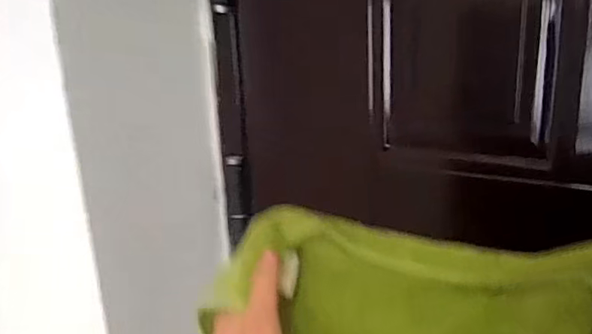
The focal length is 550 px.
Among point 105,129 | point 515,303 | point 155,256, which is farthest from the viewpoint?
point 155,256

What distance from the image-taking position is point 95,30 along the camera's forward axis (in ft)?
1.912

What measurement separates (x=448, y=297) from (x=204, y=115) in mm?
413

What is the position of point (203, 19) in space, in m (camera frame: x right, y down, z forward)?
(-0.096, -0.165, 0.678)

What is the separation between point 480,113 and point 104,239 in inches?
16.49

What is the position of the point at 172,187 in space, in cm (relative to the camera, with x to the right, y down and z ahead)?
(-13.2, 2.6, 66.8)

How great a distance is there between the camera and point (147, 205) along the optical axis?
64.4 cm

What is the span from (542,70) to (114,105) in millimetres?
422

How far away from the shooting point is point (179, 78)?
66.2cm

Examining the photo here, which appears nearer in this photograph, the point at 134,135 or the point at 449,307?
the point at 449,307

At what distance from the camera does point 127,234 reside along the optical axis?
62.8 cm

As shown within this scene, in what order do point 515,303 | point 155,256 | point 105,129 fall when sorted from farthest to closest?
point 155,256
point 105,129
point 515,303

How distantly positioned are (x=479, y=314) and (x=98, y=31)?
44.4 centimetres

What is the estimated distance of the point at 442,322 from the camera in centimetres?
36.7

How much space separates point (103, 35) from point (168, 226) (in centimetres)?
21.1

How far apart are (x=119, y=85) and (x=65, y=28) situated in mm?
71

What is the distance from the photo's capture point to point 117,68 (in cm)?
60.2

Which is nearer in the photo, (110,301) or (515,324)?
(515,324)

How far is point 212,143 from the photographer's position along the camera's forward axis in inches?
27.49

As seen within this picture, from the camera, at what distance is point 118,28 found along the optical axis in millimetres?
604

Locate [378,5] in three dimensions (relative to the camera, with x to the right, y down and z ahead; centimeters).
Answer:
(8.7, -16.2, 56.4)

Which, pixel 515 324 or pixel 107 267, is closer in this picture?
pixel 515 324

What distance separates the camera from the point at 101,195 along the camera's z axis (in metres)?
0.598
